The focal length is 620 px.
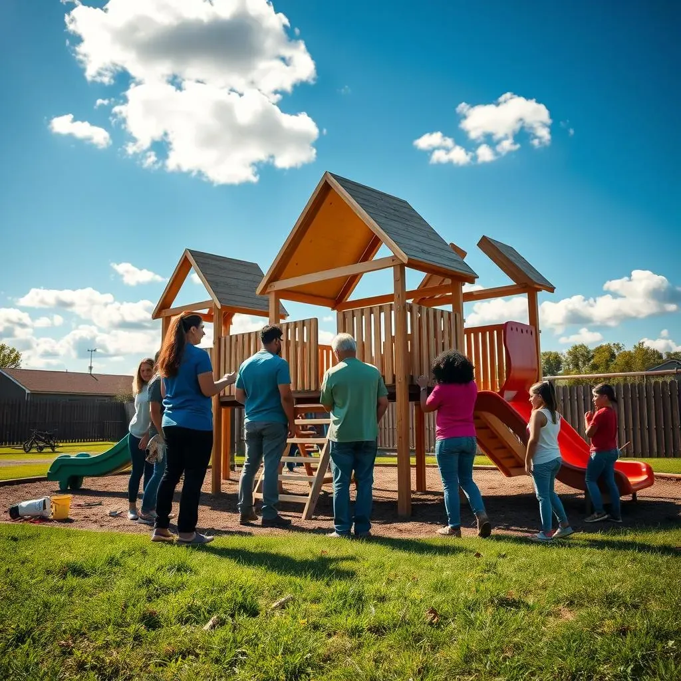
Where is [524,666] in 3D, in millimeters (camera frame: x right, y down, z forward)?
(890, 1579, 3010)

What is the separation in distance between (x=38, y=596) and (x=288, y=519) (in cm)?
444

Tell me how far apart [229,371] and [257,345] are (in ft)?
2.94

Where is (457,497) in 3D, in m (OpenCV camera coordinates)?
(1.21, 1.63, 6.43)

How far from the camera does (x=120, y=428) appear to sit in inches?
1438

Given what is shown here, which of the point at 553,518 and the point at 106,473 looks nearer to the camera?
the point at 553,518

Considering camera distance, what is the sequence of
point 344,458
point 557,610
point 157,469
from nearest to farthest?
1. point 557,610
2. point 344,458
3. point 157,469

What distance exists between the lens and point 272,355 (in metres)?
7.34

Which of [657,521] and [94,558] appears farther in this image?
[657,521]

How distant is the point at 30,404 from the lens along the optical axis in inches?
1280

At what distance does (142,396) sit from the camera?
8109mm

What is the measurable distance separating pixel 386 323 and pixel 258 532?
3.82 meters

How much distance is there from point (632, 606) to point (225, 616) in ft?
7.80

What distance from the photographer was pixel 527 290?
12609 millimetres

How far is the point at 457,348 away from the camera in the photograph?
34.1 feet

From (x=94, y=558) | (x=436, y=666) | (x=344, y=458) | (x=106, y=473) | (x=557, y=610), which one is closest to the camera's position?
(x=436, y=666)

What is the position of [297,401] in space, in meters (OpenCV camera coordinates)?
(-0.79, 1.13, 11.52)

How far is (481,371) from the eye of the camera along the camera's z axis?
37.4 feet

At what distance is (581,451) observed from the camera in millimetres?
10297

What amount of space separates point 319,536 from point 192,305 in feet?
29.6

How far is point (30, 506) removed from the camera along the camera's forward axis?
7.81 meters

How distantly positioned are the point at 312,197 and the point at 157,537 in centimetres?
668

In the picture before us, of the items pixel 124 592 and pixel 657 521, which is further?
pixel 657 521
